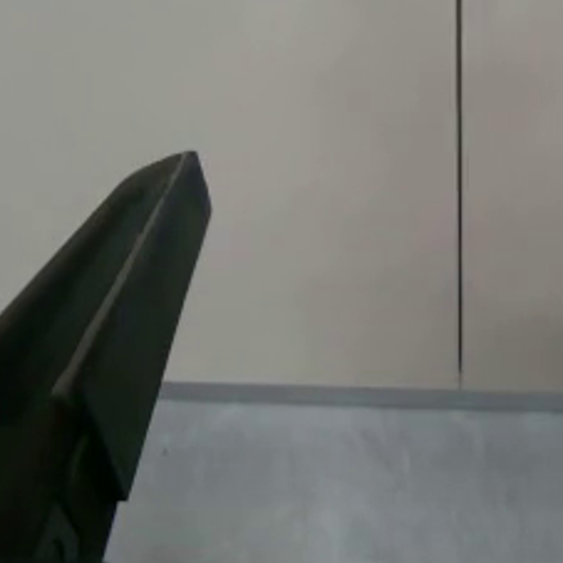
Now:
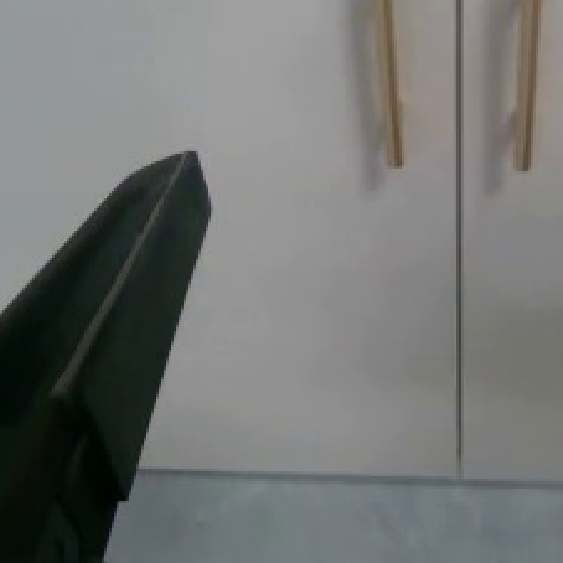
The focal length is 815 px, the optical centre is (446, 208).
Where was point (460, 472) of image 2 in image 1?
[460, 384]
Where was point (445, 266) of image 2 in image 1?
[440, 87]
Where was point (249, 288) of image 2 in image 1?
[205, 122]
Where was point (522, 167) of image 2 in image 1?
out of view
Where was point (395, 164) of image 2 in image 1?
out of view
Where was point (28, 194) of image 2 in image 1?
out of view
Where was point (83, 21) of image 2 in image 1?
out of view
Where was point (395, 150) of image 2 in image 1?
out of view
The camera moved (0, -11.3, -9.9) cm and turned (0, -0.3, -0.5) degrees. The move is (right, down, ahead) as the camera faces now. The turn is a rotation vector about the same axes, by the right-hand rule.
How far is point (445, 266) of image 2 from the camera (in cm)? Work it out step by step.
Same point in image 1: (440, 87)
Lens distortion: small
Without the rotation = (440, 87) rotated by (0, 0.3, 0.5) degrees = (445, 87)
Shift in y = 87 - 266 = -179 px
Pixels from centre = 87 - 208 = -121 px
Depth = (focal length * move down - pixels from centre * move ahead) / shift = (815 * (-11.3) - (-121) * (-9.9)) / (-179) = (-9209.5 - 1197.9) / (-179) = -10407.4 / (-179) = 58.1 cm
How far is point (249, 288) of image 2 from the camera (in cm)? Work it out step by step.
Same point in image 1: (205, 122)
Lens distortion: small
Without the rotation = (205, 122) rotated by (0, 0.3, 0.5) degrees = (210, 120)
Shift in y = 120 - 288 = -168 px
Pixels from centre = 120 - 208 = -88 px
Depth = (focal length * move down - pixels from centre * move ahead) / shift = (815 * (-11.3) - (-88) * (-9.9)) / (-168) = (-9209.5 - 871.2) / (-168) = -10080.7 / (-168) = 60.0 cm
